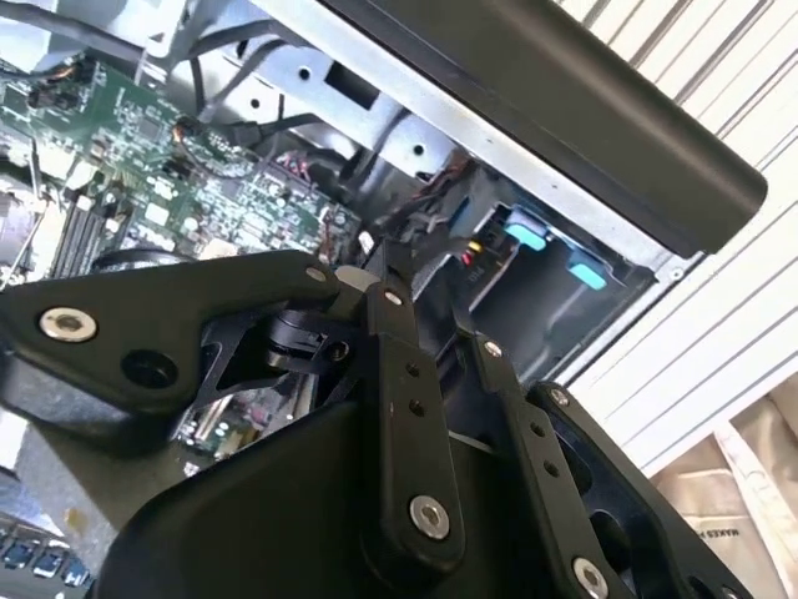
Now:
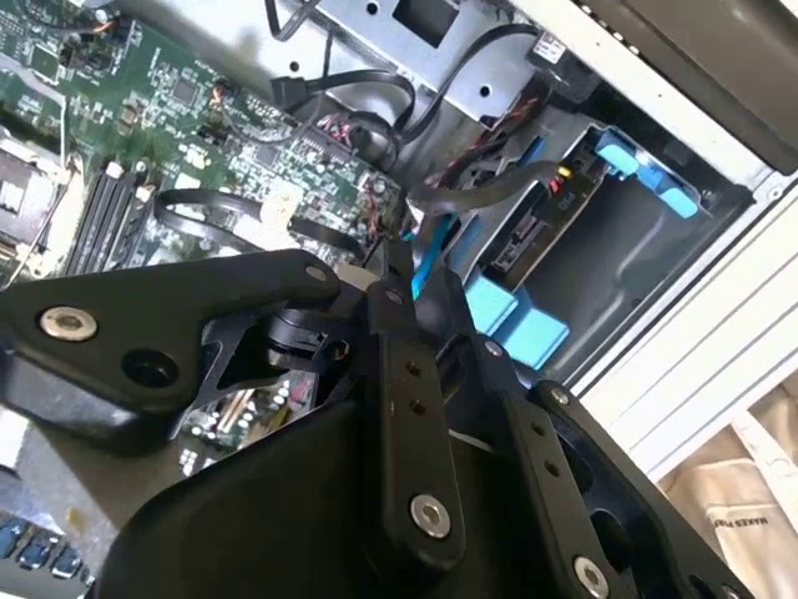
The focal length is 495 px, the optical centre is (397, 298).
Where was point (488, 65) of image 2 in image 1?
[418, 128]
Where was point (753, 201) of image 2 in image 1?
[656, 280]
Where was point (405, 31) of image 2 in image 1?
[338, 95]
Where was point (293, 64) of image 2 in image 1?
[254, 101]
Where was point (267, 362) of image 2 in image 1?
on the gripper
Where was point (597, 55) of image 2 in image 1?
[490, 151]
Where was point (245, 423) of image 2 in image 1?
[221, 432]
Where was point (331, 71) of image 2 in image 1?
[285, 114]
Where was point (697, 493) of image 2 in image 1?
[675, 502]
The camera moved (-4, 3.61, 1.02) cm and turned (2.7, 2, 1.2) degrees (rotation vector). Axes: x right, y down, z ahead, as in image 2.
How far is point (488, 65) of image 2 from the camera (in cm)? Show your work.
In image 1: (418, 128)
Lens distortion: small
Corrected for the turn = (418, 128) rotated by (-2.7, -2, -1.2) degrees = (397, 154)
Parallax in x = 397 - 488 = -91 px
Pixels from centre = 397 - 397 = 0 px
Depth = (focal length * move right - pixels from centre * move ahead) / parallax = (495 * (-4) - 0 * 1.02) / (-91) = (-1980 - 0) / (-91) = -1980 / (-91) = 21.8 cm
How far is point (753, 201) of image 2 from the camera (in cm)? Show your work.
In image 1: (656, 280)
Lens distortion: small
Corrected for the turn = (656, 280) rotated by (-2.7, -2, -1.2) degrees = (634, 298)
Parallax in x = 634 - 753 = -119 px
Pixels from centre = 634 - 397 = 237 px
Depth = (focal length * move right - pixels from centre * move ahead) / parallax = (495 * (-4) - 237 * 1.02) / (-119) = (-1980 - 241.74) / (-119) = -2221.74 / (-119) = 18.7 cm
